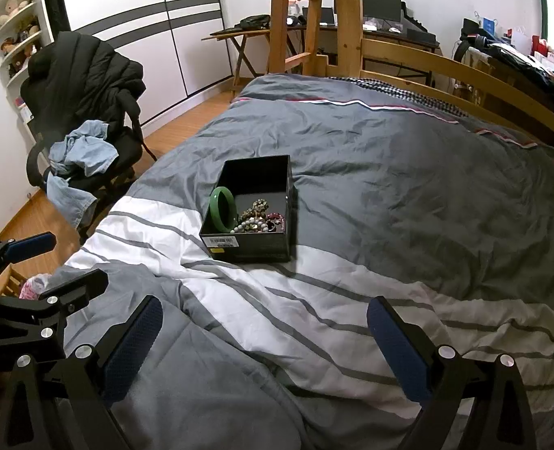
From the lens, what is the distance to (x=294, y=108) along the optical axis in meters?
0.63

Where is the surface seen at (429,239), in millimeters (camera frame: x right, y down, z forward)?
(249, 22, 357)

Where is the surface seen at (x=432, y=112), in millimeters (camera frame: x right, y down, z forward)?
(449, -322, 567)

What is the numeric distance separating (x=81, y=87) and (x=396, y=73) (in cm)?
222.6

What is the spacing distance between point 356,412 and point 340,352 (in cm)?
8.0

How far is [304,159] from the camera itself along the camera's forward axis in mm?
495

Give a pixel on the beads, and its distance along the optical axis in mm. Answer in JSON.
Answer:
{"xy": [260, 220], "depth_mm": 405}

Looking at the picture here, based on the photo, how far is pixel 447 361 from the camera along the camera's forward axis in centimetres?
6.0

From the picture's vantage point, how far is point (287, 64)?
0.74 meters

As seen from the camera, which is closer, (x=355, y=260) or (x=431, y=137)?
(x=355, y=260)

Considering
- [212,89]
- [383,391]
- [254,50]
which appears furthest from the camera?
[212,89]

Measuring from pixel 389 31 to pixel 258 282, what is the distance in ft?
6.34

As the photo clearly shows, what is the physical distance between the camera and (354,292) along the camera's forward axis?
1.049 ft

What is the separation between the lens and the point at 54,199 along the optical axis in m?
0.76

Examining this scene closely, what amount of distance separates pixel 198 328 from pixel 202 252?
158 millimetres

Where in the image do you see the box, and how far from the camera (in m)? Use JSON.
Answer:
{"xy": [266, 248], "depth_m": 0.337}

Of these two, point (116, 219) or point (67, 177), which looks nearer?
point (116, 219)

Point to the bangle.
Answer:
[219, 209]

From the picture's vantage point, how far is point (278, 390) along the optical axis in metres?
0.22

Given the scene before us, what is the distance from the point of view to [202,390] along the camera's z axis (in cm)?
15.5
